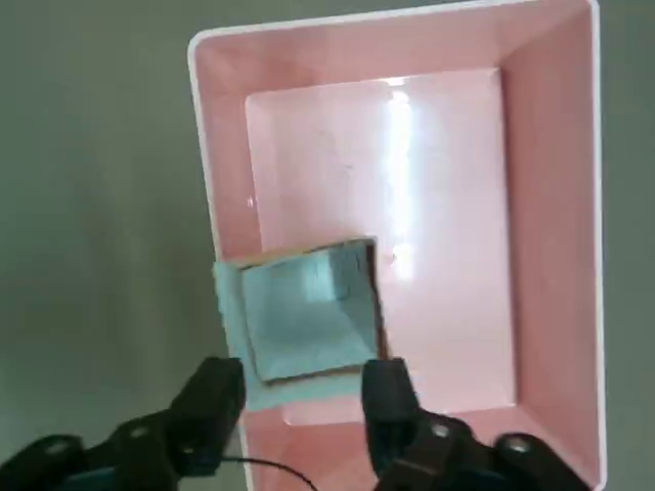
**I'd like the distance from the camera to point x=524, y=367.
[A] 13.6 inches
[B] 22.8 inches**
A

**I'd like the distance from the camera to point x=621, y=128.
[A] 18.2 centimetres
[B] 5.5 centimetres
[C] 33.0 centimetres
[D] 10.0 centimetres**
C

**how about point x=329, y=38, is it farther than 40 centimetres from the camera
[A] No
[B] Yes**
A

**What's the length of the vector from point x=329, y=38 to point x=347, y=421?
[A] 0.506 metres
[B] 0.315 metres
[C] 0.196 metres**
B

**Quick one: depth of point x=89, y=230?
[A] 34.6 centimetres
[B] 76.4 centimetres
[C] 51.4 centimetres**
A

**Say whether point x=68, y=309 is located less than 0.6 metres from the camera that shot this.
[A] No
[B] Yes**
B

